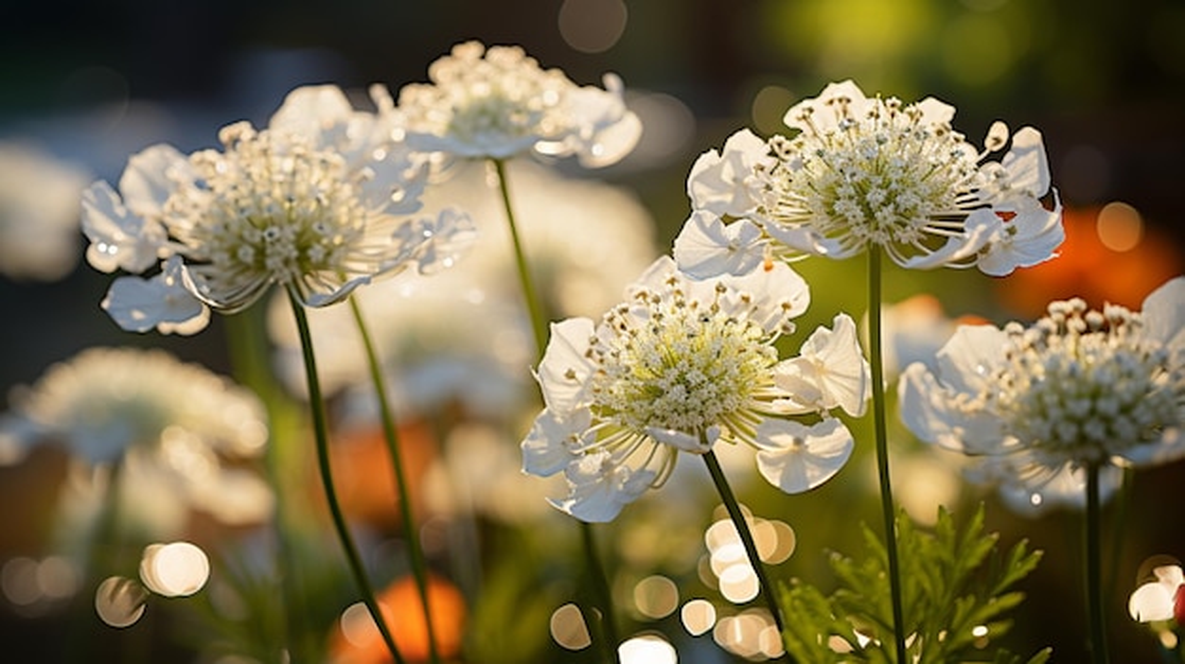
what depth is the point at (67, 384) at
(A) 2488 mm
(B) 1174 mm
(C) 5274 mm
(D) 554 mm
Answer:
D
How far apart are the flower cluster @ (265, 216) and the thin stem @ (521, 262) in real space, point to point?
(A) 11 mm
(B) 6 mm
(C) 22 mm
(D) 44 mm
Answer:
D
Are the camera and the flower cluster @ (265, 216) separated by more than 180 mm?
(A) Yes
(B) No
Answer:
A
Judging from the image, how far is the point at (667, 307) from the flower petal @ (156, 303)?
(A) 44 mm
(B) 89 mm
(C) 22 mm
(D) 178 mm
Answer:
B
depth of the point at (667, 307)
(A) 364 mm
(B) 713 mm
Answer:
A
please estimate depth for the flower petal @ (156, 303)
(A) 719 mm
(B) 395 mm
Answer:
B
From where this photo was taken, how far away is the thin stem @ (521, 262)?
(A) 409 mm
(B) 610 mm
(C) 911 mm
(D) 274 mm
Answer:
A
